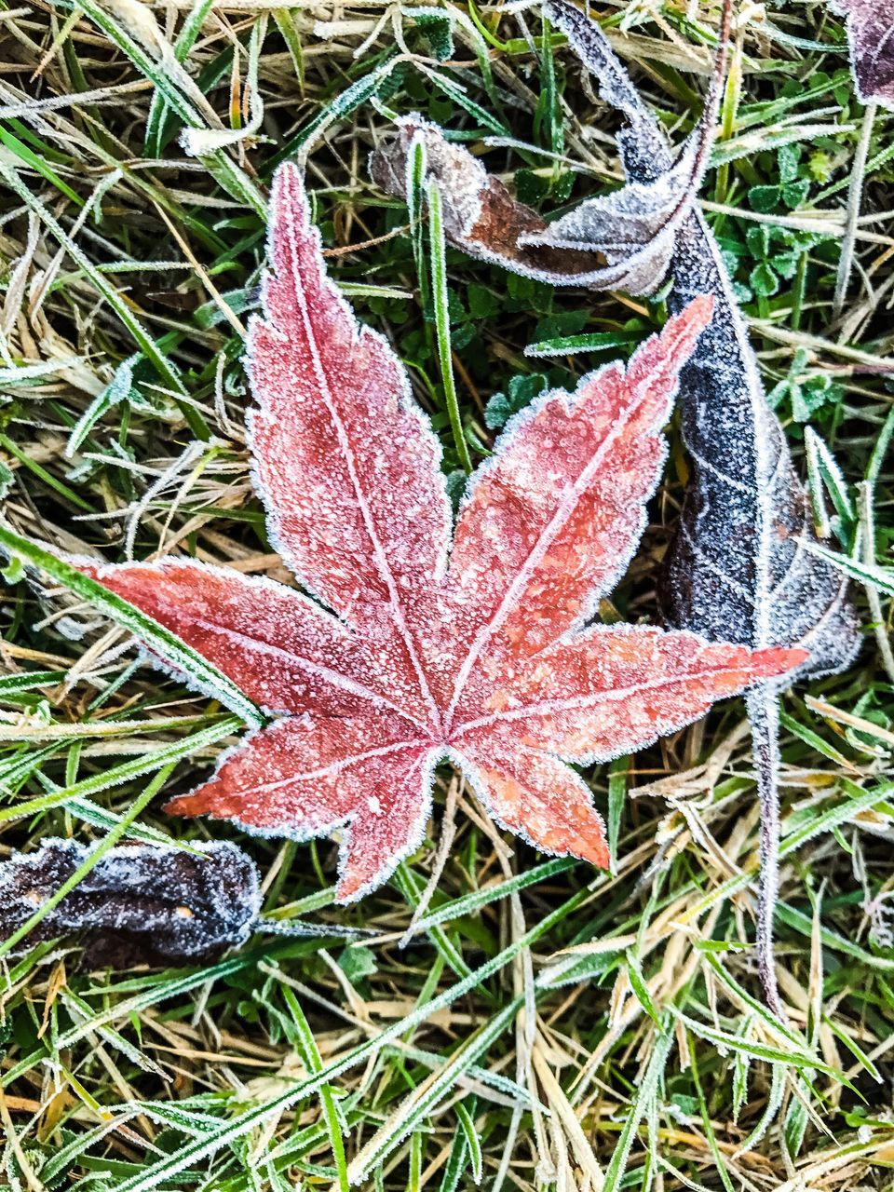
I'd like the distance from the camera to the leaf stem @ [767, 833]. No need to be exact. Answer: 12 centimetres, roughly.
